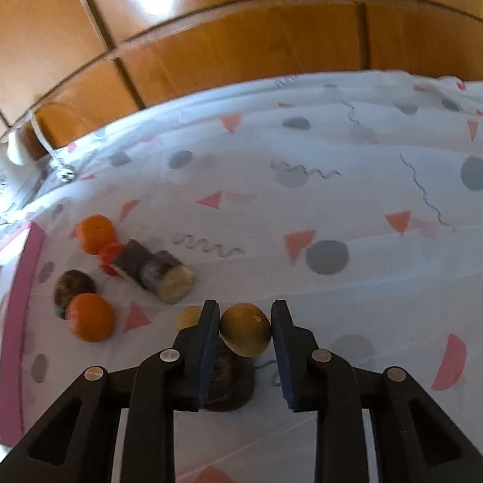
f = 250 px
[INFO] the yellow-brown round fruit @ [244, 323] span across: 0.9 inches
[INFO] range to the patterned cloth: 6.9 inches
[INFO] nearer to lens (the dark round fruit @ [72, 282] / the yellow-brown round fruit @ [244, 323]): the yellow-brown round fruit
